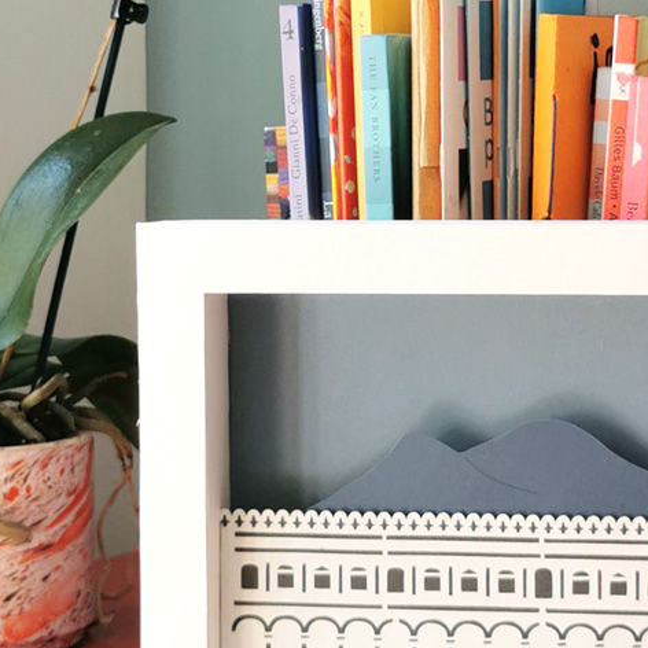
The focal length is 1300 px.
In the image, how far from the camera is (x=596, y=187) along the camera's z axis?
798 millimetres

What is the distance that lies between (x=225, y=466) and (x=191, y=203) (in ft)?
2.22

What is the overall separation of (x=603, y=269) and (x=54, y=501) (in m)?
0.44

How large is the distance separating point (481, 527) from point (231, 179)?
715 mm

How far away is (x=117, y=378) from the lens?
1018mm

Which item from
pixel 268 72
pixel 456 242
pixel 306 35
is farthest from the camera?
pixel 268 72

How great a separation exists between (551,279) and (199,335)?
0.19 meters

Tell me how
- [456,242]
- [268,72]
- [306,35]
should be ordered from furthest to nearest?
[268,72]
[306,35]
[456,242]

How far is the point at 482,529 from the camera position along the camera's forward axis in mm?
710

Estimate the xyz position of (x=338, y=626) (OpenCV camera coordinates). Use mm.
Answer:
(8, 167, 722)

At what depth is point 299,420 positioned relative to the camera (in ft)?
2.46

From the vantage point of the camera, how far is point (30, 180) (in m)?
0.87

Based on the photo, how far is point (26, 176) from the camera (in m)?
0.87

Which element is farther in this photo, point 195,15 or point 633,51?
point 195,15

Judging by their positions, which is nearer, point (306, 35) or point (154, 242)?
point (154, 242)

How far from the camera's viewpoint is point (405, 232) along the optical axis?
0.68 meters

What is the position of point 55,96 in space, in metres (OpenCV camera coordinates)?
(-0.27, -0.23, 1.33)

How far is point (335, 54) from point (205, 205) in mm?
571

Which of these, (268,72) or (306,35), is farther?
(268,72)

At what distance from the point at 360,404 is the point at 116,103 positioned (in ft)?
2.45

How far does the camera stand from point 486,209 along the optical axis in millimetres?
793

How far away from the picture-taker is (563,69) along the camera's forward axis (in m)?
0.78

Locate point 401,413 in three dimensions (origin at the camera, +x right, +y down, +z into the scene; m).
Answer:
(0.04, 0.05, 0.74)
